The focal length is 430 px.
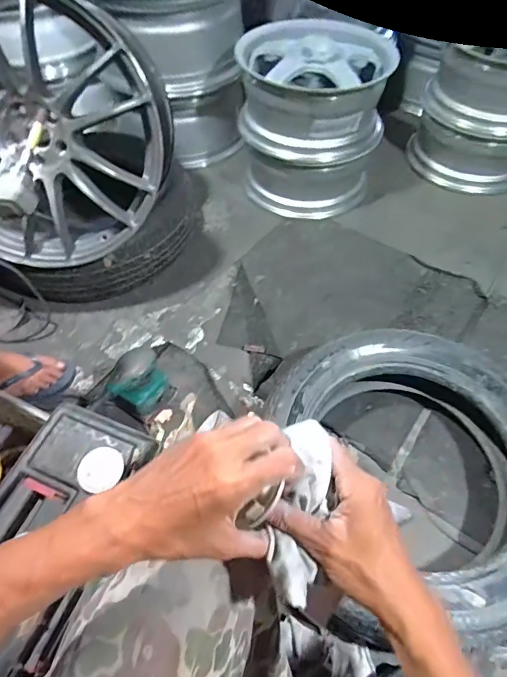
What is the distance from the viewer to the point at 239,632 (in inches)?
15.93

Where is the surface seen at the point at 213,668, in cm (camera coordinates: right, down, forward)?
(-3.6, 29.4, 38.3)

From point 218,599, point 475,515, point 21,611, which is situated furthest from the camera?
point 475,515

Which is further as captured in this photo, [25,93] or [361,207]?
[361,207]

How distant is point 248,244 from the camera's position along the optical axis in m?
1.29

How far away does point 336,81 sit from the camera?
1.06 metres

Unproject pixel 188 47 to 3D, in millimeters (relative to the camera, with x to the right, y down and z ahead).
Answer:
(-202, -905, 1332)

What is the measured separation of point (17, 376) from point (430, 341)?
879 mm

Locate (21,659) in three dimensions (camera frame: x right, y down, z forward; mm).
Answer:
(-289, 401, 535)

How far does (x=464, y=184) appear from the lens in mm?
1532

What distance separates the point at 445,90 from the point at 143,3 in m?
0.95

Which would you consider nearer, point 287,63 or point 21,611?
point 21,611

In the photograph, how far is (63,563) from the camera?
0.947 ft

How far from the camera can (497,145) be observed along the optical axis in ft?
4.50

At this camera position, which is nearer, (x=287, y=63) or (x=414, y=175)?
(x=287, y=63)

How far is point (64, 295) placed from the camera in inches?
41.94

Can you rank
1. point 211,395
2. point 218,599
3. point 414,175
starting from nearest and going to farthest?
point 218,599, point 211,395, point 414,175

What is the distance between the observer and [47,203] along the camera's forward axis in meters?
0.94

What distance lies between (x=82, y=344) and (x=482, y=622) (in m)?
0.96

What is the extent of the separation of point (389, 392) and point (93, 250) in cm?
74.1

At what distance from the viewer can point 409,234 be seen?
1.26 m

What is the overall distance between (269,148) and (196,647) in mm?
1207

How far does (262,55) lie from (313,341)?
825 millimetres
